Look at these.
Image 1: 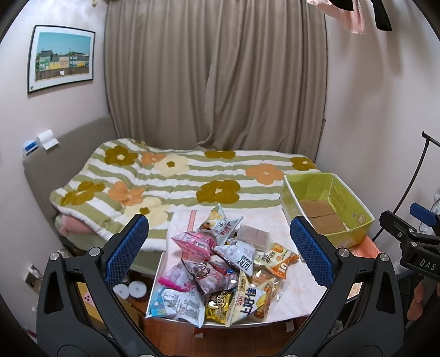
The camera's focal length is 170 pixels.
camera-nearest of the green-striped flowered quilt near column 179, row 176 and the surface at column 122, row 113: the green-striped flowered quilt near column 179, row 176
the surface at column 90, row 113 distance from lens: 1.12 metres
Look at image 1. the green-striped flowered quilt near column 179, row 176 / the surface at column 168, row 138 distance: 0.61 metres
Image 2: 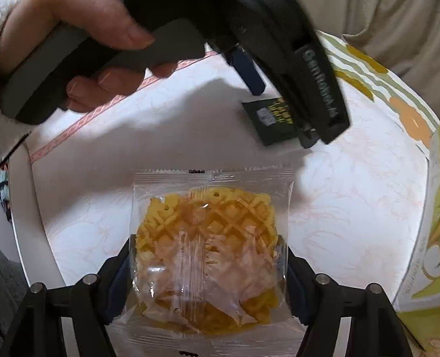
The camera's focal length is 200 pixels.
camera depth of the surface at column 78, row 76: 0.07 metres
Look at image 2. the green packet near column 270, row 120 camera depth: 0.17 metres
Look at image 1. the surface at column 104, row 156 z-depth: 1.12 metres
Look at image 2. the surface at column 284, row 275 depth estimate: 0.09 metres
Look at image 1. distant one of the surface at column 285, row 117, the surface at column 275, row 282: the surface at column 285, row 117
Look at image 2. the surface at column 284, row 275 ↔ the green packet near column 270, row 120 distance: 0.13 metres
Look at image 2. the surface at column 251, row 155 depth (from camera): 0.16 metres
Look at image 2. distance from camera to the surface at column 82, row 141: 0.17 metres
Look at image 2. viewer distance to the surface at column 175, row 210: 0.09 metres
